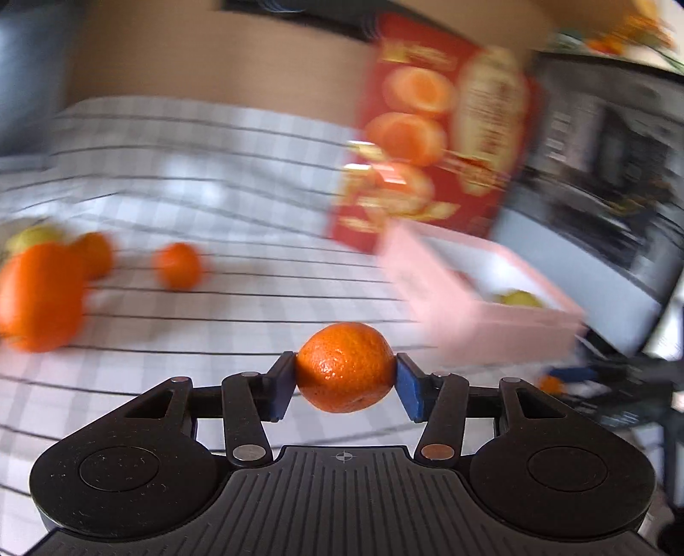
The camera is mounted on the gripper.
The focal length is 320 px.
> Work out how far pixel column 219, row 327 is from the box at column 478, row 308. (in centimeters)
If it isn't there, say 'null'.
roughly 20.7 centimetres
> Locate a mandarin with one point. If it isn't there, say 'null'.
column 344, row 367
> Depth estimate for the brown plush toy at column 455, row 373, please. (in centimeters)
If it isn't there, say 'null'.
null
> For this image, determine the depth of pixel column 480, row 530. (in centimeters)
roughly 3.7 centimetres
